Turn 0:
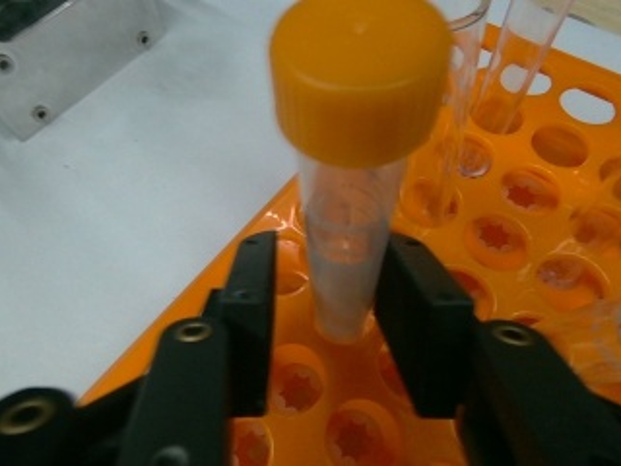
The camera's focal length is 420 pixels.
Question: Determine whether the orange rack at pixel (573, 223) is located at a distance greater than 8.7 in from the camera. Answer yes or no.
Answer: no

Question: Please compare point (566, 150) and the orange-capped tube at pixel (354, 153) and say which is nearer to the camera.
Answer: The orange-capped tube at pixel (354, 153) is closest.

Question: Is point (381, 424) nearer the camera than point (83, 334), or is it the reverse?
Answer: Point (381, 424), I think.

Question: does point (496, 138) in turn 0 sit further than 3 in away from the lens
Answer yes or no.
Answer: yes

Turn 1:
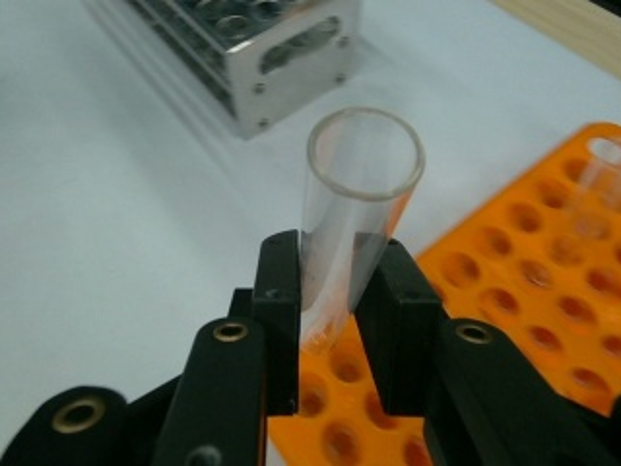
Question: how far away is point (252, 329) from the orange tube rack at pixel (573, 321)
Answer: Roughly 6.9 in in a straight line.

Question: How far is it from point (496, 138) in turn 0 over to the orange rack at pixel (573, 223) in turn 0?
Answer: Best guess: 1.4 in.

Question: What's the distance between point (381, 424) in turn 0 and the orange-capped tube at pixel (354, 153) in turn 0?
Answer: I'd say 3.2 in.

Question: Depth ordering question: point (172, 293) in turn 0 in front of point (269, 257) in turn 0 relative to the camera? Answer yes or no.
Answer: no

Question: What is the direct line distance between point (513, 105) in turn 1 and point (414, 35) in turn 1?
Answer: They're about 3.9 in apart.

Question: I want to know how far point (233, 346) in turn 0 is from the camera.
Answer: The depth is 2.7 in.

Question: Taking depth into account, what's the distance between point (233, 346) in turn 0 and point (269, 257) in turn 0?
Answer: 0.8 in or so.

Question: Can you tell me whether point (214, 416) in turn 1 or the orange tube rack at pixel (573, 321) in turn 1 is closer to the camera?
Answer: The closer one is point (214, 416) in turn 1.

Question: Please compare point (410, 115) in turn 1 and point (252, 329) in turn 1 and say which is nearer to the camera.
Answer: It looks like point (252, 329) in turn 1 is nearer.

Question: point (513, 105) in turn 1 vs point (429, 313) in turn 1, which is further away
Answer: It would be point (513, 105) in turn 1.

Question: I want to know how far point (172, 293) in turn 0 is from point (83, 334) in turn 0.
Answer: ~1.5 in

